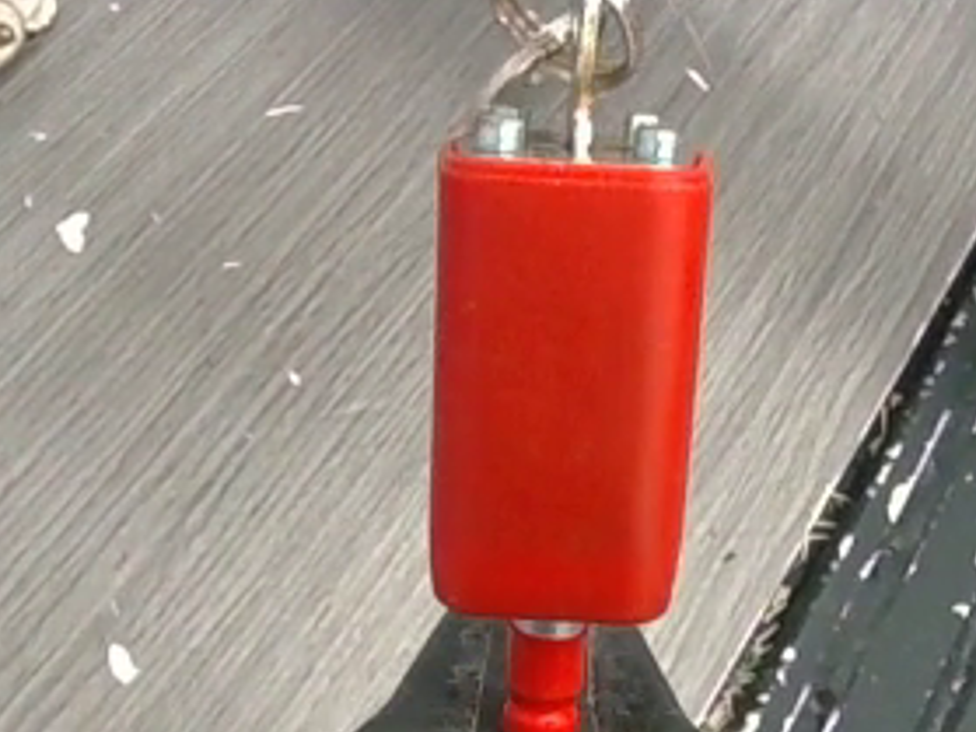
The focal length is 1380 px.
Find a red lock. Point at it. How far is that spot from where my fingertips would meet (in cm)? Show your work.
Where the fingertips would meet: pixel (525, 628), depth ~ 14.9 cm
Red lock: pixel (571, 264), depth ~ 8.6 cm
Ahead = object depth - fingertip depth = 8.6 - 14.9 = -6.3 cm
Right of the fingertips ~ 0.4 cm
Down from the fingertips ~ -3.0 cm
Total distance = sqrt(ahead**2 + right**2 + down**2) = sqrt((-6.3)**2 + 0.4**2 + (-3.0)**2) = 7.0 cm
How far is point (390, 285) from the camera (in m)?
0.348
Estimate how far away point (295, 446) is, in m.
0.325
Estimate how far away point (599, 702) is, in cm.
10.9
